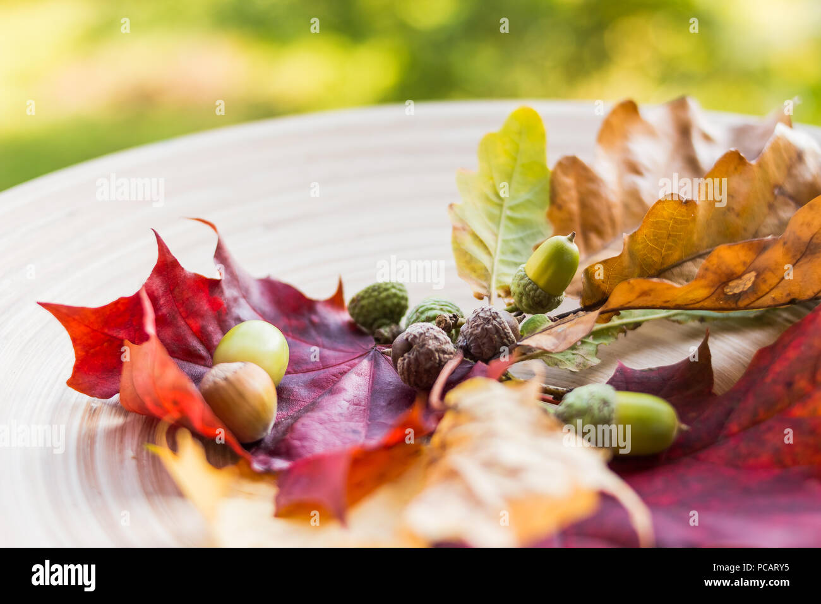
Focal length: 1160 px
the red maple leaf at (x=189, y=336) observed depth ... 0.31 m
the green acorn at (x=623, y=415) compared to the orange leaf at (x=641, y=167), nearer ... the green acorn
depth reading for point (x=472, y=196) ... 0.36 m
the dried beige leaf at (x=509, y=472) camera depth ... 0.25 m
measured depth of the brown acorn at (x=421, y=354) ... 0.29 m
camera range to point (x=552, y=464) ... 0.25 m
